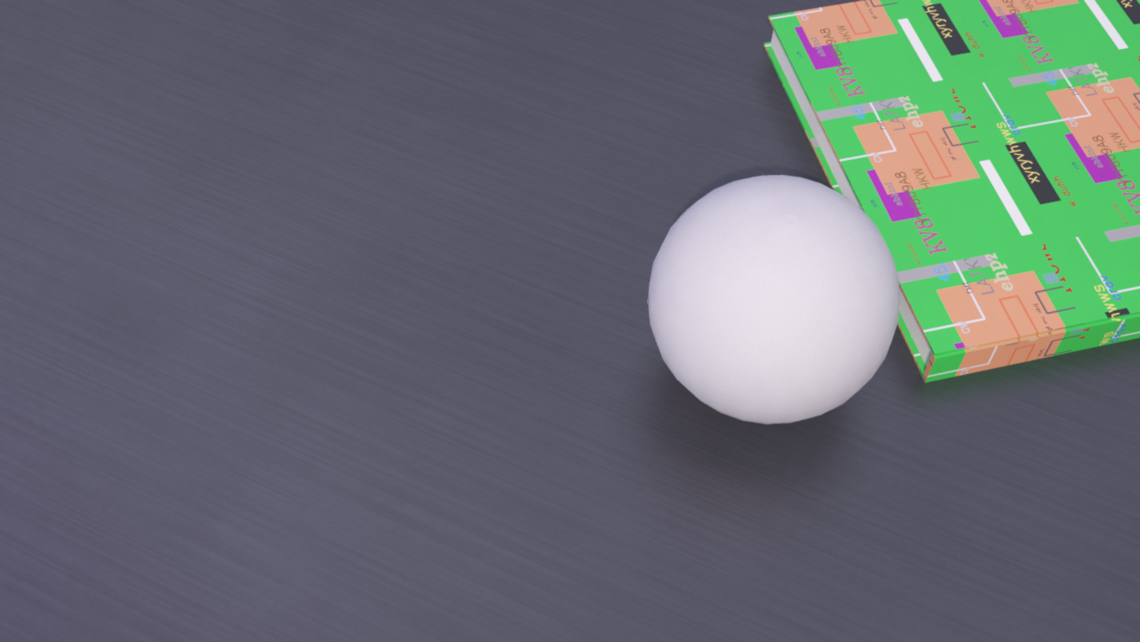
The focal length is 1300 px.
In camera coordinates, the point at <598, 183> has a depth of 417 mm.
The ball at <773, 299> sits 316 mm from the camera.
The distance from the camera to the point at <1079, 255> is 385 mm.
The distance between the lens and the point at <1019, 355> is 375 mm.
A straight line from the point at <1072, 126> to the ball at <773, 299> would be 159 mm long.
